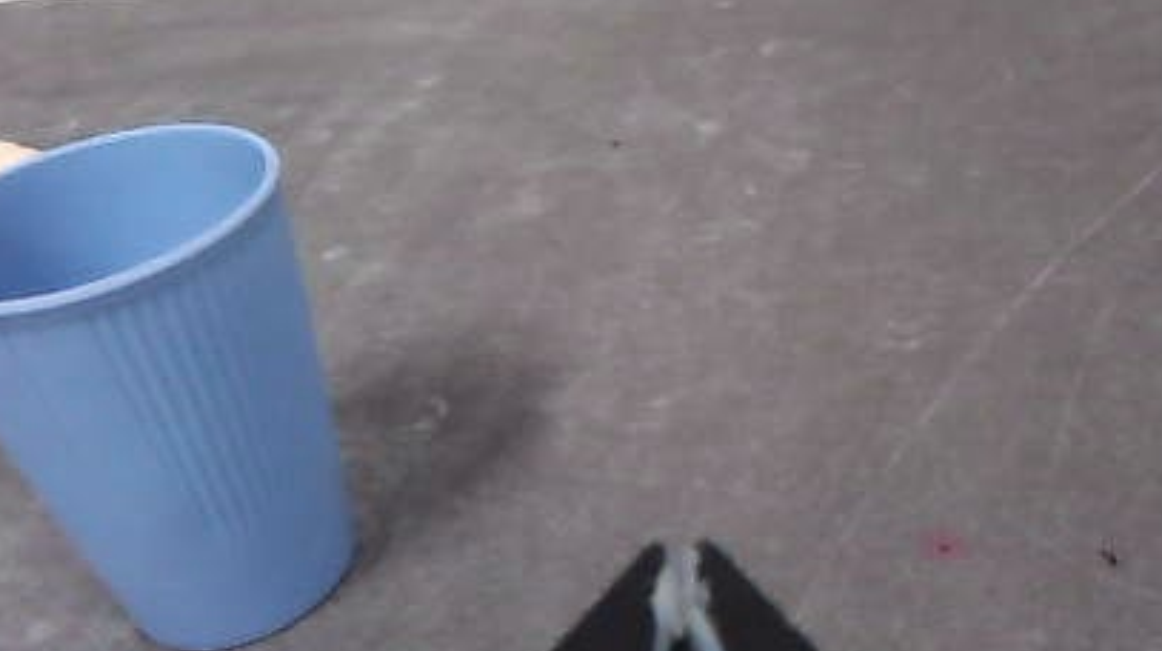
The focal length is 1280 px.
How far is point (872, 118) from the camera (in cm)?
50.3
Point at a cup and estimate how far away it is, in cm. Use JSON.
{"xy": [132, 375], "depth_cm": 26.0}
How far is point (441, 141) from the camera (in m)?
0.548
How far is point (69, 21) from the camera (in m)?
0.780
